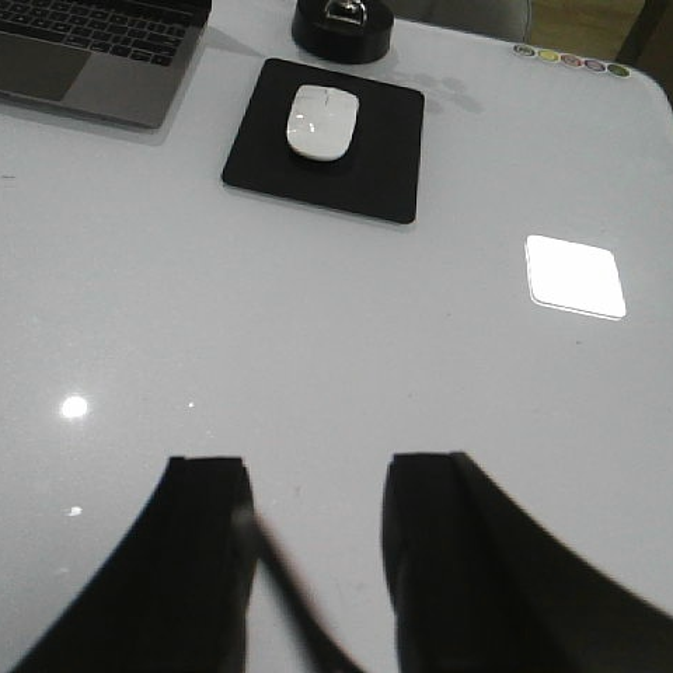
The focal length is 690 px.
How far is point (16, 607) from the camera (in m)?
0.339
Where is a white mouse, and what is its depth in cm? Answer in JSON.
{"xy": [324, 111], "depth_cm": 61.7}
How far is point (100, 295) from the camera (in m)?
0.471
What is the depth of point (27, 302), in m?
0.458
